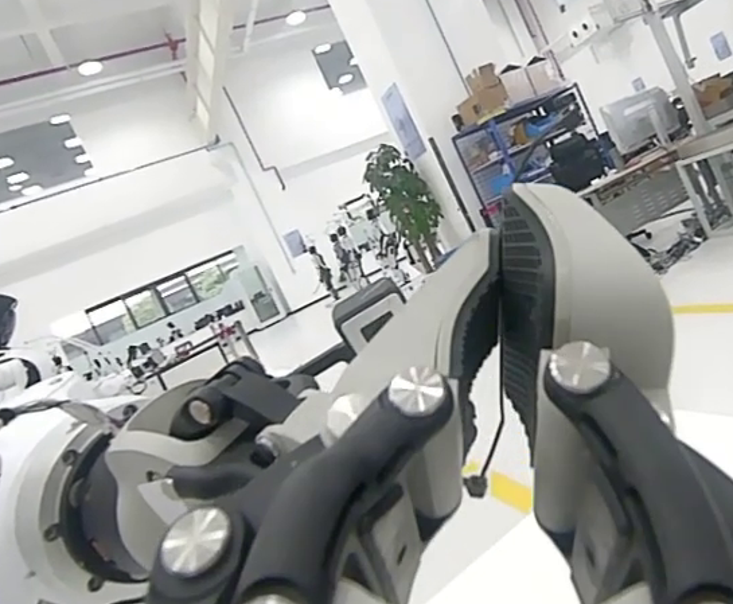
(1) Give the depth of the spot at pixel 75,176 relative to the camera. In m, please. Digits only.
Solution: 7.53
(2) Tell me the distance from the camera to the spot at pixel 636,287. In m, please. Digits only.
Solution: 0.11
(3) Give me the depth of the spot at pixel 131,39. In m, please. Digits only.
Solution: 7.38
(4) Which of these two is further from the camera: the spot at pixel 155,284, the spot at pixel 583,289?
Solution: spot at pixel 155,284
